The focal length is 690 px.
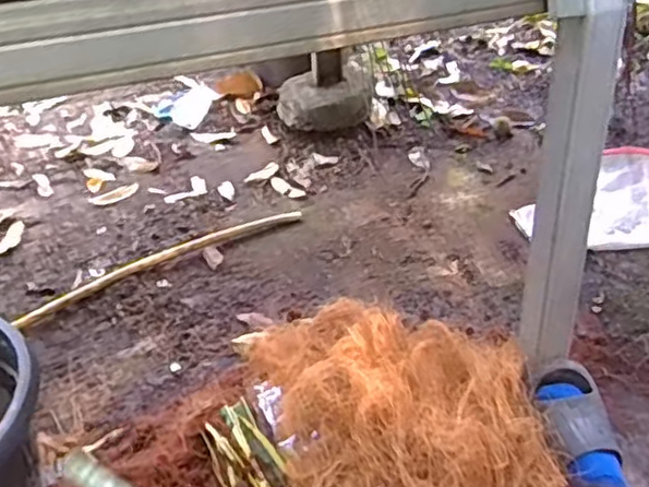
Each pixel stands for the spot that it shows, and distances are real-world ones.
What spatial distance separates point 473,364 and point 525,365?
71mm

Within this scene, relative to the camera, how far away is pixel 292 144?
5.581ft

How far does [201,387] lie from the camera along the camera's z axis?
1.130 m

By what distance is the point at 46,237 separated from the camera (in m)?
1.471

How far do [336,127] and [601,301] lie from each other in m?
0.773

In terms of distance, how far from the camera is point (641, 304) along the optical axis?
1213mm

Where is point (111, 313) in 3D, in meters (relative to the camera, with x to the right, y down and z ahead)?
(-0.373, 0.124, 1.290)

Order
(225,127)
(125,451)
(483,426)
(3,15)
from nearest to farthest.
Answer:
(3,15) → (483,426) → (125,451) → (225,127)

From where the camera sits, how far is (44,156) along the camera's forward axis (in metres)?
1.692

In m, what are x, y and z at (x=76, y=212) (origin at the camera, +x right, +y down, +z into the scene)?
(-0.516, -0.067, 1.536)

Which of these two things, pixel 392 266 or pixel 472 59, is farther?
pixel 472 59

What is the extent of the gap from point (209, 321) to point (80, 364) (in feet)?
0.713

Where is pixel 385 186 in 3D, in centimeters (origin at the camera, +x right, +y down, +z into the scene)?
(14.3, -13.0, 155.7)

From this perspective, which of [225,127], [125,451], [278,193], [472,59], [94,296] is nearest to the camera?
[125,451]

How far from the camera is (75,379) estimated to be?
1.177m

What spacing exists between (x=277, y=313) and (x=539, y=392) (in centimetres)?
53.5

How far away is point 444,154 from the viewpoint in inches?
64.85

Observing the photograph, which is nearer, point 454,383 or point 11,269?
point 454,383

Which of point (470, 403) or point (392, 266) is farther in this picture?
point (392, 266)

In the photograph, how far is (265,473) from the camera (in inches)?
37.42

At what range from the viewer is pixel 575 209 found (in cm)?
80.1

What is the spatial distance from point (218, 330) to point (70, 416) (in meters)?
0.267

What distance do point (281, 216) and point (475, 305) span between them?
46.3cm
